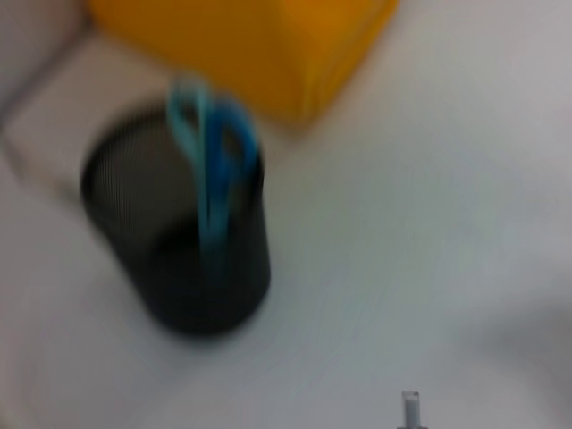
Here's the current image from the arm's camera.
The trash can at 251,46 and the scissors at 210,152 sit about 12.4 centimetres from each other.
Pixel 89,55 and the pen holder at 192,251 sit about 26.5 centimetres from each other.
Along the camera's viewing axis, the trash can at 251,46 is 33.7 centimetres out.
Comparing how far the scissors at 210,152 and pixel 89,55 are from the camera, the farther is pixel 89,55.
